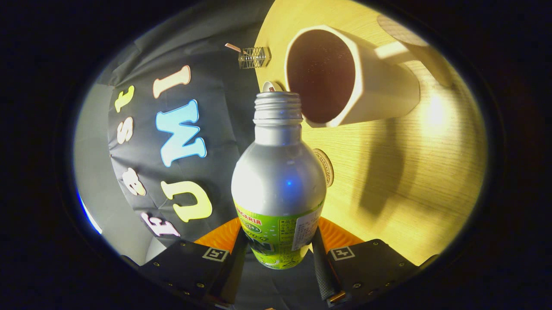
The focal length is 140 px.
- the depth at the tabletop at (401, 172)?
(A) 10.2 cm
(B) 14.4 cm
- (B) 14.4 cm
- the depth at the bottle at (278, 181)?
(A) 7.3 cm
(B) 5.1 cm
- (A) 7.3 cm
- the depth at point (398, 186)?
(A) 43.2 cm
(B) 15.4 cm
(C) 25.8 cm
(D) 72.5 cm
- (B) 15.4 cm
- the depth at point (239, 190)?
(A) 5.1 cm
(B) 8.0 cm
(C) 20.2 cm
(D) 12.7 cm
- (B) 8.0 cm
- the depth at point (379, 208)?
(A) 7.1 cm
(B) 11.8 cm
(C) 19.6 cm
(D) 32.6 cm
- (C) 19.6 cm
